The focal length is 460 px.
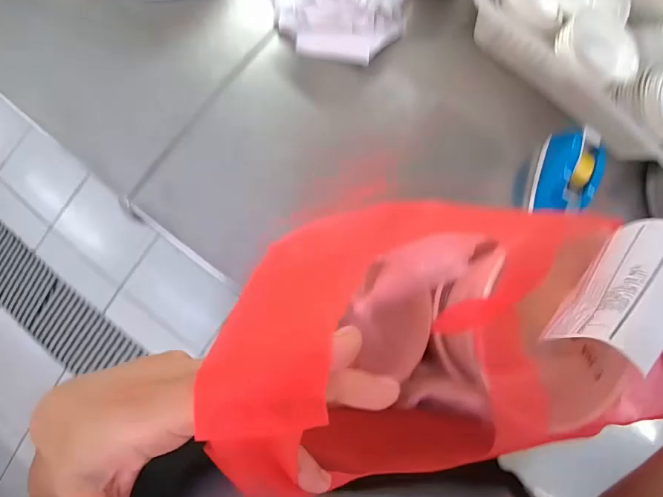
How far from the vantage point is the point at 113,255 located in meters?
1.178

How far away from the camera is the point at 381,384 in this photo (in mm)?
154

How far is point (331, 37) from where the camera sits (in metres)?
0.427

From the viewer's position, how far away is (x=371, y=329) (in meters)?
0.316

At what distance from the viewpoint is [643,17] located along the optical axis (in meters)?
0.432

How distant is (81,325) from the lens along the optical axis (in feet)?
3.690

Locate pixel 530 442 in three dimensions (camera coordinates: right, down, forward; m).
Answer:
(0.107, 0.102, 0.212)

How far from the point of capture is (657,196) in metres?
0.457

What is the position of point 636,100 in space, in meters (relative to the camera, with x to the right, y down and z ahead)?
(0.326, -0.155, 0.390)

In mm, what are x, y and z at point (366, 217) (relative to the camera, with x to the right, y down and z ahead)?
(23, -21, 307)

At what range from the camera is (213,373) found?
0.130 meters

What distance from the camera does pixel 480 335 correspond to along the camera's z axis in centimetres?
25.1
